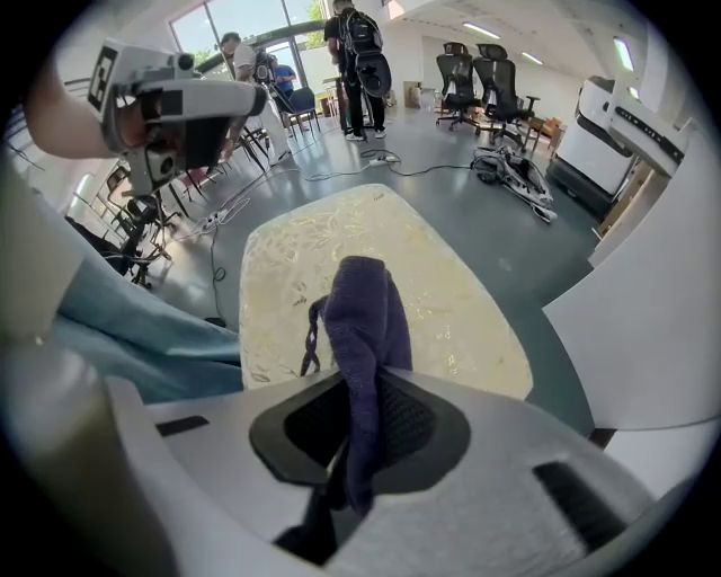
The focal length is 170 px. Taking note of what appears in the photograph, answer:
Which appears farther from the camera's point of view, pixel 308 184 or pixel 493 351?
pixel 308 184

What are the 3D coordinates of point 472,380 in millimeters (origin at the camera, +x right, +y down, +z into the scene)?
(84, 77, 105)

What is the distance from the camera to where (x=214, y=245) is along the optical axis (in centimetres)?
100.9

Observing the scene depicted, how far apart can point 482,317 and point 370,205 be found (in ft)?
0.604

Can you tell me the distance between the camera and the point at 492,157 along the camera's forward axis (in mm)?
858

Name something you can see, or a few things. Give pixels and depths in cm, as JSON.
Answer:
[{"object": "dark purple cloth", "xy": [367, 321], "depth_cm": 9.3}]

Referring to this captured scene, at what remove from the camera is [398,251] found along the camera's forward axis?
0.167 m

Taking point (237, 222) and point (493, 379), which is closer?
point (493, 379)

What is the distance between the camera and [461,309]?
0.133 metres

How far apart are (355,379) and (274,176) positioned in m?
1.962

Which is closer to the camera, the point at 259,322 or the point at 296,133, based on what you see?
the point at 259,322

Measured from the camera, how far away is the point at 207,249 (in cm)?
100.1

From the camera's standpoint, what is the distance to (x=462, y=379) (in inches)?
4.23

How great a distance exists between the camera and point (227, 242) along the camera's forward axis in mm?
979

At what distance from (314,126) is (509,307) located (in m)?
3.987

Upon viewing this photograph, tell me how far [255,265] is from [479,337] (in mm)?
248

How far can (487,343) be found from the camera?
116 millimetres

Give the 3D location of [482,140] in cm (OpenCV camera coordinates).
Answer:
(142.8, -167.3, 141.0)
